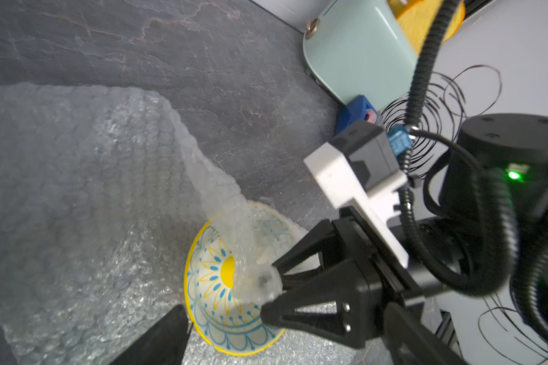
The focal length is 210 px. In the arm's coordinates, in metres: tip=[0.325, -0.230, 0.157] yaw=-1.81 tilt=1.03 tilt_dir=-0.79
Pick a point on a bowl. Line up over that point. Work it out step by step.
Bowl: at (214, 301)
Going straight down, the gripper lands at: (195, 291)
Error right in the picture ≈ 0.020 m
Error up in the picture ≈ -0.009 m
Picture right, in the arm's axes = (cos(yaw), sin(yaw)) = (cos(-1.81), sin(-1.81)) = (-0.237, -0.972)
Picture up, in the arm's axes = (-sin(yaw), cos(yaw)) = (0.972, -0.237)
Move = error right × picture right + error up × picture up = 0.020 × (-0.237, -0.972) + (-0.009) × (0.972, -0.237) = (-0.013, -0.017) m
Target = tip + move = (0.325, -0.230) + (-0.013, -0.017) = (0.312, -0.247) m
Distance to move = √((-0.013)² + (-0.017)²) = 0.021 m
Lined up before moving (within 0.02 m)? 0.021 ≥ 0.02, so no
